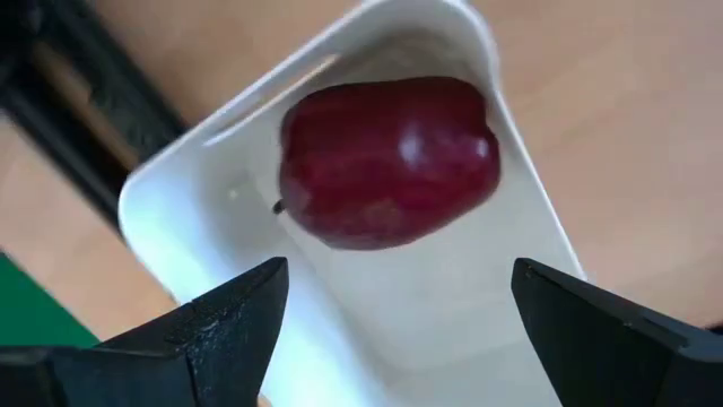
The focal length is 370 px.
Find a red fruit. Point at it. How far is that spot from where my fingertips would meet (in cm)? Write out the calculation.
Where the fingertips would meet: at (398, 271), depth ≈ 11.0 cm
Red fruit: at (390, 164), depth ≈ 11.5 cm
Forward = object depth - fingertip depth = 11.5 - 11.0 = 0.5 cm
Right of the fingertips ≈ -0.2 cm
Down from the fingertips ≈ -3.2 cm
Total distance = sqrt(forward^2 + right^2 + down^2) = sqrt(0.5^2 + (-0.2)^2 + (-3.2)^2) = 3.2 cm
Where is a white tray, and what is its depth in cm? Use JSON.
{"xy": [402, 337], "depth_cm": 23.1}
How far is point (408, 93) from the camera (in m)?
0.113
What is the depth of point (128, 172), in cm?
20.9
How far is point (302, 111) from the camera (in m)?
0.119
